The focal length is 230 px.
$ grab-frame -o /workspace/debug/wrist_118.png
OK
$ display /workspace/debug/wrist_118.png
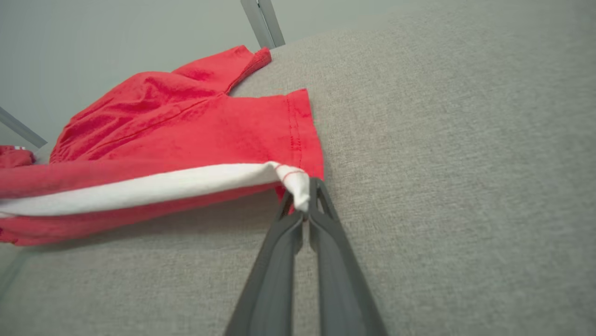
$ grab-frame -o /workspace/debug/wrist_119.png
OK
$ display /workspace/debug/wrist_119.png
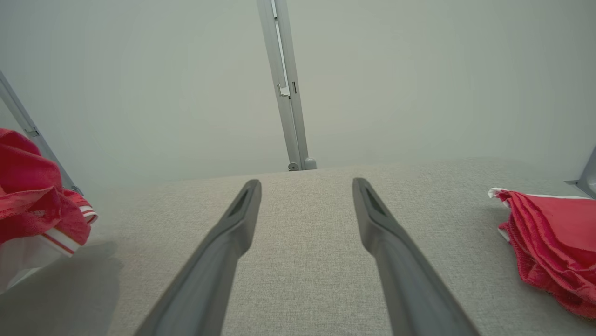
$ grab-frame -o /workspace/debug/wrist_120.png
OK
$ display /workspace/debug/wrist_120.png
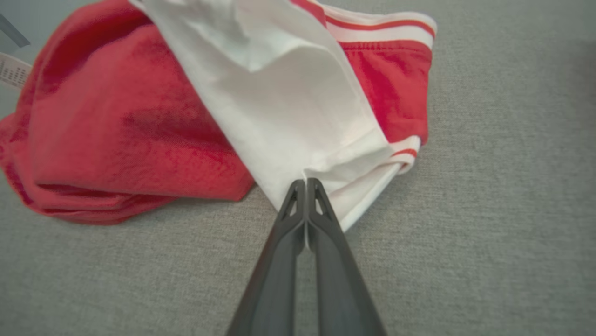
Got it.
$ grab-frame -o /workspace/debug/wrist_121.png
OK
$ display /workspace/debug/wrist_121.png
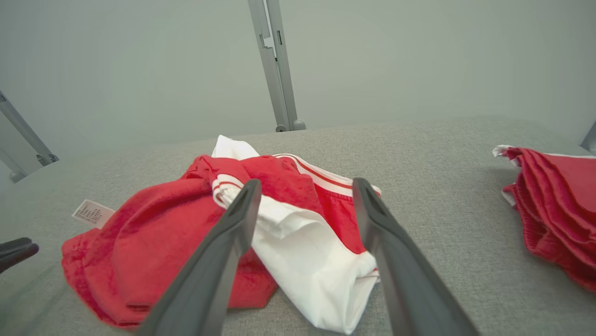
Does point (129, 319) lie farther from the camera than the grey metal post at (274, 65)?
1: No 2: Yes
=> 1
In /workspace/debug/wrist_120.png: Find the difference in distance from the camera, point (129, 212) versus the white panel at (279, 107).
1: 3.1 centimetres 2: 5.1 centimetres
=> 1
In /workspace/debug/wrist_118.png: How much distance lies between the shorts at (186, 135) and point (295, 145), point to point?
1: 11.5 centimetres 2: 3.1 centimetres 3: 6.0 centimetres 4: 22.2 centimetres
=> 1
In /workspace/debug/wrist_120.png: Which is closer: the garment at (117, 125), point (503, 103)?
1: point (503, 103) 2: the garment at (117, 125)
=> 2
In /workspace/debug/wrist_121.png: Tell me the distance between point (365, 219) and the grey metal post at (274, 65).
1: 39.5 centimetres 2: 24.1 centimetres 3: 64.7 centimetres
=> 3
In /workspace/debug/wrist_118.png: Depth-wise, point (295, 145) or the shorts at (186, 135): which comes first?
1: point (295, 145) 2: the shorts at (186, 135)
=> 1
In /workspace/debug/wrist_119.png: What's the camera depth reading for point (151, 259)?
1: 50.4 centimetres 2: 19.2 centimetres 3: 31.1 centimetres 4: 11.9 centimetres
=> 3
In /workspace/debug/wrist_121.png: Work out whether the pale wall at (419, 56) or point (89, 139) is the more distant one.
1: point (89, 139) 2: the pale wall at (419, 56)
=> 1
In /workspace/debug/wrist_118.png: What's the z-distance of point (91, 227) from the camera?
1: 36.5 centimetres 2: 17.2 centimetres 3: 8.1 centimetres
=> 2
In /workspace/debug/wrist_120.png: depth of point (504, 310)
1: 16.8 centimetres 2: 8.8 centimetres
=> 2
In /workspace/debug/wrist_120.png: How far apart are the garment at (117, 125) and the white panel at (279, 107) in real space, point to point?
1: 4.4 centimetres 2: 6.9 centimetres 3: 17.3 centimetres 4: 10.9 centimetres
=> 2
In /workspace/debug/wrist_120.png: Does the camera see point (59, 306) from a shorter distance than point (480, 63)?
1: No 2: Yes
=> 2
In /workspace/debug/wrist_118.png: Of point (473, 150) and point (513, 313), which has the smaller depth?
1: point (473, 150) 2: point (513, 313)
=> 2
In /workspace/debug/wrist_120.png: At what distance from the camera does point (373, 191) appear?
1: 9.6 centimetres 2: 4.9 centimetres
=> 1
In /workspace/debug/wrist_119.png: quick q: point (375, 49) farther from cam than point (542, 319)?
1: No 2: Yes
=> 2
